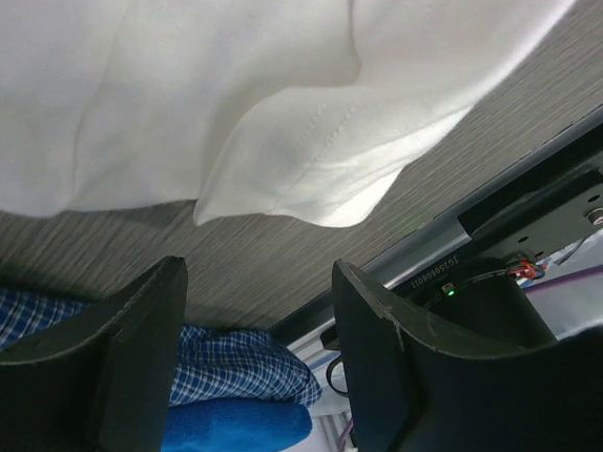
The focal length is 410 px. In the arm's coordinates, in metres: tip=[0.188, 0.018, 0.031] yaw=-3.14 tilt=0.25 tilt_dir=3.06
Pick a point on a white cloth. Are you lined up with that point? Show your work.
White cloth: at (274, 87)
Spot straight below the gripper: (243, 213)
Error right in the image: about 0.010 m
Error up in the image: about 0.059 m
Image right, in the arm's axes = (cos(yaw), sin(yaw)) = (cos(-3.14), sin(-3.14)) = (-1.000, -0.002)
Image up, in the arm's axes = (-sin(yaw), cos(yaw)) = (0.002, -1.000)
Move = error right * image right + error up * image up = 0.010 * (-1.000, -0.002) + 0.059 * (0.002, -1.000) = (-0.010, -0.059) m
New position = tip + move = (0.188, 0.018) + (-0.010, -0.059) = (0.178, -0.041) m
Distance to move = sqrt((-0.010)^2 + (-0.059)^2) = 0.060 m
Lined up (within 0.02 m)? 0.060 >= 0.02, so no
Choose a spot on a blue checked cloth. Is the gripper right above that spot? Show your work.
Blue checked cloth: at (240, 365)
Spot straight below the gripper: (243, 213)
Error right in the image: about -0.011 m
Error up in the image: about -0.096 m
Image right, in the arm's axes = (cos(yaw), sin(yaw)) = (cos(-3.14), sin(-3.14)) = (-1.000, -0.002)
Image up, in the arm's axes = (-sin(yaw), cos(yaw)) = (0.002, -1.000)
Move = error right * image right + error up * image up = -0.011 * (-1.000, -0.002) + (-0.096) * (0.002, -1.000) = (0.011, 0.096) m
New position = tip + move = (0.188, 0.018) + (0.011, 0.096) = (0.199, 0.114) m
Distance to move = sqrt(0.011^2 + 0.096^2) = 0.097 m
Lined up (within 0.02 m)? 0.097 >= 0.02, so no
